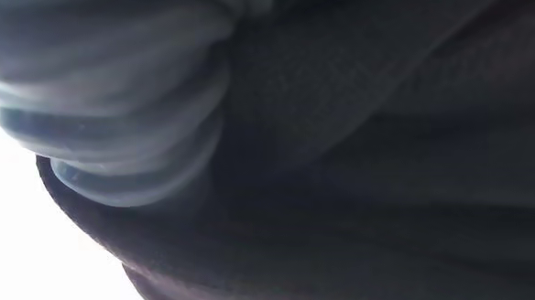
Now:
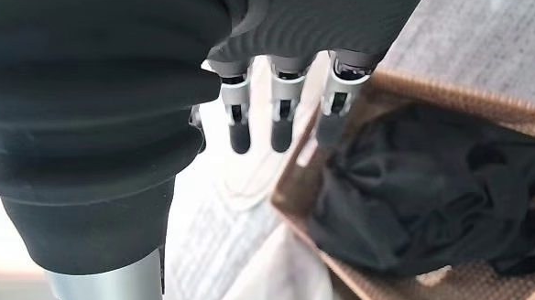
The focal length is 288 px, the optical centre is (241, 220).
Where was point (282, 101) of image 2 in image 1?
moved
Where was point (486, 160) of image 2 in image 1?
out of view
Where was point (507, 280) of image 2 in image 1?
out of view
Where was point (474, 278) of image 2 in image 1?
out of view
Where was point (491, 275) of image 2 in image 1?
out of view
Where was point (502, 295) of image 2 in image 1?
out of view
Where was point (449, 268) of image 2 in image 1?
out of view
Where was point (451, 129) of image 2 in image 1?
out of view
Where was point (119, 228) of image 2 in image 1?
on the gripper
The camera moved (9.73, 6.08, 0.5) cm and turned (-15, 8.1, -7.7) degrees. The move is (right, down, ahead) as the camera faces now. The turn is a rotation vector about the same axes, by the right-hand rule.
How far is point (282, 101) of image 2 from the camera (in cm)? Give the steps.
Same point in image 1: it moved, so can't triangulate
Depth by eye: about 14.4 cm
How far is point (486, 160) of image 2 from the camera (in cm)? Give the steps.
Same point in image 1: out of view, so can't triangulate
Depth by eye: about 34.5 cm
